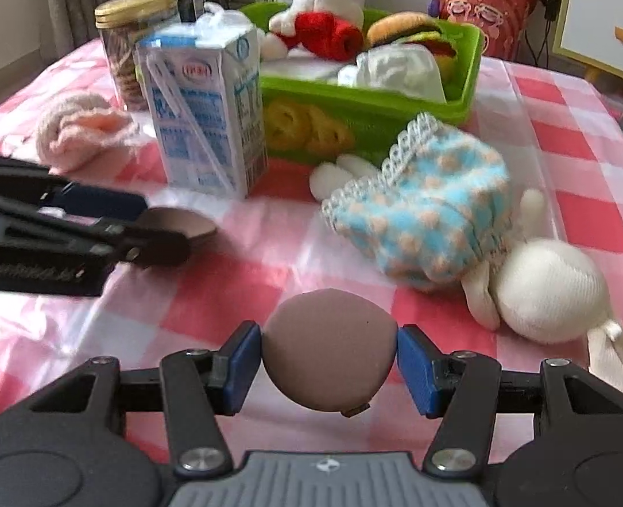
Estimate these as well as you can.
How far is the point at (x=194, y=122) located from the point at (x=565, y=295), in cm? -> 21.9
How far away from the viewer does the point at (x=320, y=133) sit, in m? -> 0.274
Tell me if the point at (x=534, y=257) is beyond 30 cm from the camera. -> No.
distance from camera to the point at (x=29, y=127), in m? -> 0.389
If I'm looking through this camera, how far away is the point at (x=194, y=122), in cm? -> 24.2
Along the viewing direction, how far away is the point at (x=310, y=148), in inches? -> 11.3
